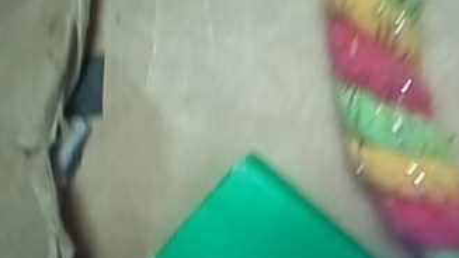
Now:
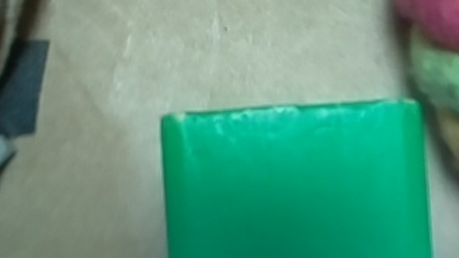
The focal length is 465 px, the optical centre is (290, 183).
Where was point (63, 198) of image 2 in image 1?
[125, 155]
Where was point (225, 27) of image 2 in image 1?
[216, 29]
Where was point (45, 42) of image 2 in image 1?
[102, 55]
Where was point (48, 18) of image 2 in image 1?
[102, 39]
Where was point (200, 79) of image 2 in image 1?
[203, 67]
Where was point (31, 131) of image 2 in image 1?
[100, 114]
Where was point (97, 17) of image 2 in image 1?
[133, 34]
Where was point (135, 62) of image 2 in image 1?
[161, 61]
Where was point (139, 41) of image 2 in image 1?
[162, 47]
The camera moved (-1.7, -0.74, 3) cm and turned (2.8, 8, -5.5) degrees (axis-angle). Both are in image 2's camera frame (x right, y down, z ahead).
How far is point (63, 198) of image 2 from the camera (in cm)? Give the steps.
In image 1: (125, 155)
Lens distortion: small
With the camera's turn undone = (125, 155) rotated by (-2.8, -8, 5.5) degrees = (51, 157)
Parallax in y = 157 - 198 = -41 px
Pixels from centre = 157 - 183 = -26 px
Depth = (focal length * move down - pixels from centre * move ahead) / parallax = (465 * (-0.74) - (-26) * 3) / (-41) = (-344.1 - (-78)) / (-41) = -266.1 / (-41) = 6.5 cm
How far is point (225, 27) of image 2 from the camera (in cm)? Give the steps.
In image 1: (216, 29)
Lens distortion: small
With the camera's turn undone = (216, 29) rotated by (-2.8, -8, 5.5) degrees = (164, 40)
Parallax in x = 164 - 225 = -61 px
Pixels from centre = 164 - 290 = -126 px
Depth = (focal length * move right - pixels from centre * move ahead) / parallax = (465 * (-1.7) - (-126) * 3) / (-61) = (-790.5 - (-378)) / (-61) = -412.5 / (-61) = 6.8 cm
